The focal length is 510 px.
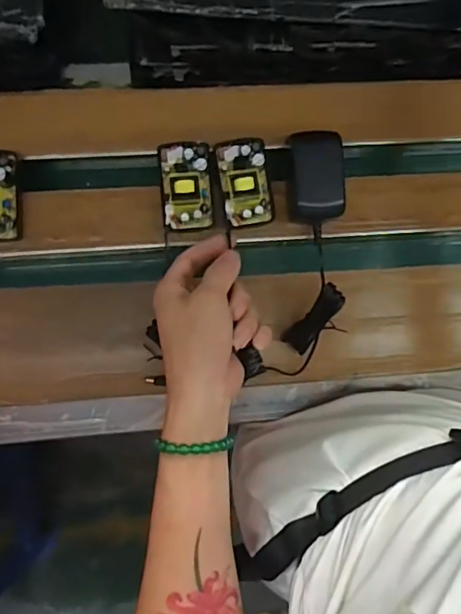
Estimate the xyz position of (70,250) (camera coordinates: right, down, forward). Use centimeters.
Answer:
(-13.5, -4.7, 43.5)

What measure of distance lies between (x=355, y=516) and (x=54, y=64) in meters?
0.416

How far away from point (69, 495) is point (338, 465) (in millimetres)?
974

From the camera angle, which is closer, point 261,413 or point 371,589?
point 371,589

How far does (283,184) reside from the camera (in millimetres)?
438

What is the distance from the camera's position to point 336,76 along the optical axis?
0.439m

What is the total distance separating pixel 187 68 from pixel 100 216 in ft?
0.450

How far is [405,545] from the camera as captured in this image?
0.930 feet

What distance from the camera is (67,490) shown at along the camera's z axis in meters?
1.156

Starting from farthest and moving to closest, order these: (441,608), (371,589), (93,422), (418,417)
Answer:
(93,422) → (418,417) → (371,589) → (441,608)

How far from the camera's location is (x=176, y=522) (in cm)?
32.7

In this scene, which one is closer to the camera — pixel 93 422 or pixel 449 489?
pixel 449 489

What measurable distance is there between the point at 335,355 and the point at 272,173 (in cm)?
18.7

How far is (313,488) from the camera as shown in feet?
1.213

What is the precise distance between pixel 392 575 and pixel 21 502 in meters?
0.979

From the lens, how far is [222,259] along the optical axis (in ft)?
1.276

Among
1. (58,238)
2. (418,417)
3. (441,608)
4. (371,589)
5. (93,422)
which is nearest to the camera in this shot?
(441,608)

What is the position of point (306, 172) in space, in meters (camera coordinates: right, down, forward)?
(0.060, -0.105, 0.408)

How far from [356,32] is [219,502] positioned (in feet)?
1.151

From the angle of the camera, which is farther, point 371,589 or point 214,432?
point 214,432

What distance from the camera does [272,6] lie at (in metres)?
0.366

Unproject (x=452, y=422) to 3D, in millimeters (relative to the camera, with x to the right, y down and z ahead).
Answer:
(160, 83, 361)

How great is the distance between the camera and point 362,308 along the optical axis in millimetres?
521
